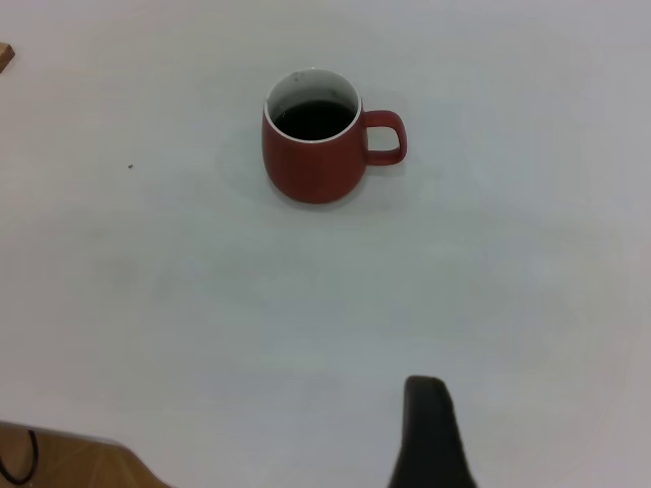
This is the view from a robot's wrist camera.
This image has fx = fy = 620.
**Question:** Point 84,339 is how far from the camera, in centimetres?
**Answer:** About 49.6 centimetres

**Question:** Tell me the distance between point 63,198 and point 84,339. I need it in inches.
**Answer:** About 5.6 inches

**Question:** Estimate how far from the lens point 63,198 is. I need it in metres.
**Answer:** About 0.562 metres

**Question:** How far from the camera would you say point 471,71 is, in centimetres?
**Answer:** About 63.1 centimetres

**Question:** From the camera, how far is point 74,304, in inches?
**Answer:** About 20.1 inches

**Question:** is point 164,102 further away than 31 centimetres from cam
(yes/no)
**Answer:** Yes

